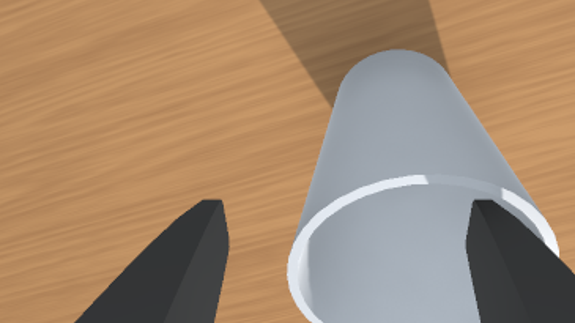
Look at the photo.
[request] is point (14,100) nearer to camera compared to the cup at pixel (404,235)
[reply] No.
[request] Need to know the nearer one: point (87,222) or point (317,281).
[reply] Point (317,281).
[request] i need the depth for point (170,186)
Measure in cm.
[reply] About 26.7 centimetres.
[request] Which is nearer to us in this shot, point (84,196) or point (402,267)?
[reply] Point (402,267).
[request] What depth does the camera see point (415,256) at (cm)?
[reply] About 18.9 centimetres.
